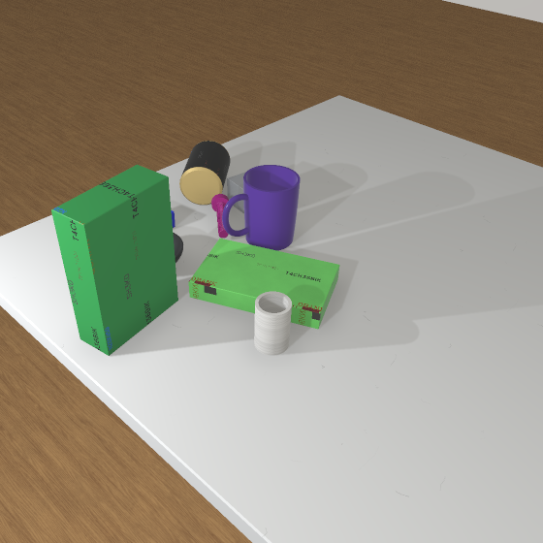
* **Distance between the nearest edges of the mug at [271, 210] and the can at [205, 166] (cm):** 8.1
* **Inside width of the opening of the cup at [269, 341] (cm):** 3.7
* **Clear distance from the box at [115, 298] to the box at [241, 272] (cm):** 1.7
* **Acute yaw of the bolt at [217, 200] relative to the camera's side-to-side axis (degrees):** 83
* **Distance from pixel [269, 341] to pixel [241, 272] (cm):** 13.7
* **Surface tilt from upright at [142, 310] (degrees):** 0
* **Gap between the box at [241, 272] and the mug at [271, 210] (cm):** 1.1
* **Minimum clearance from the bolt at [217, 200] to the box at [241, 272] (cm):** 3.0
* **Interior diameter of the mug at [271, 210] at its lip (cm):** 7.8
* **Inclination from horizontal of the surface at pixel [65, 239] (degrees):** 90
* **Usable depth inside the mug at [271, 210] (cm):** 10.7
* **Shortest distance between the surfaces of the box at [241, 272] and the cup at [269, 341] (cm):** 2.3
